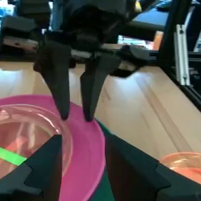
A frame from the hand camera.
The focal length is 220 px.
What's the distance to pixel [75, 41] from the camera position?
Answer:
24.2 centimeters
How far back from the lens is pixel [0, 60]?
Answer:
55.6 centimeters
What's the depth of pixel [45, 135] in this frame?
Answer:
25.6 centimeters
In this picture, how far from the camera is pixel [123, 151]?
Answer:
8.7 centimeters
Kindly provide the distance between pixel [165, 142] and pixel [89, 162].
Answer:
19.2 centimeters
